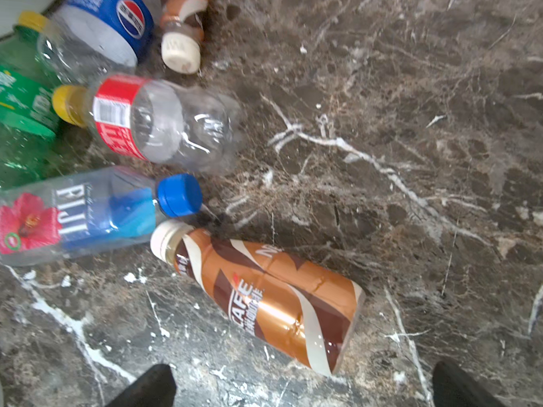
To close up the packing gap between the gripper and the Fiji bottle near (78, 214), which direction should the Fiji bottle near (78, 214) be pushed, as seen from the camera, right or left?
Right.
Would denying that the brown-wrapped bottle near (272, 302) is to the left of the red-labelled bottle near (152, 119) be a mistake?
No.
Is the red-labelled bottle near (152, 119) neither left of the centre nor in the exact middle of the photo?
No.
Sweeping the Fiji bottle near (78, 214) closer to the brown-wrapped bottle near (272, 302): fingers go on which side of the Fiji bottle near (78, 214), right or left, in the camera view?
Left.
